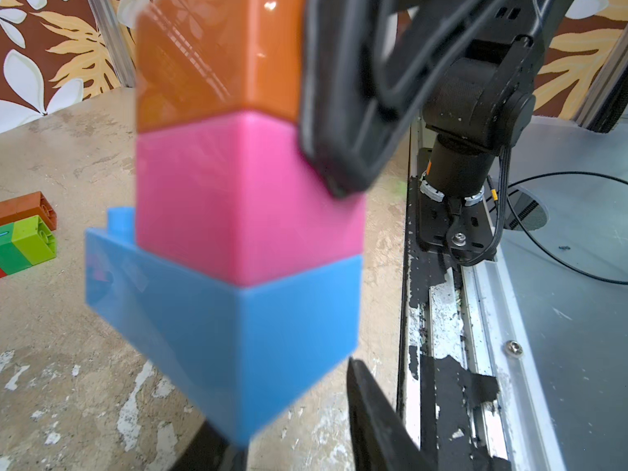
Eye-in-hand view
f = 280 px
Across and up/down, how far is the blue brick near [253, 355] from where the TCP is pointing, in millimeters?
Answer: 7 to the left and 57 up
On which side, left or right, of the fingers is the square orange-brown lego brick near [15, 209]?
Answer: left
In gripper-forward terms, how far away is the square orange-brown lego brick near [15, 209] from the tips, in millimeters?
Answer: 195
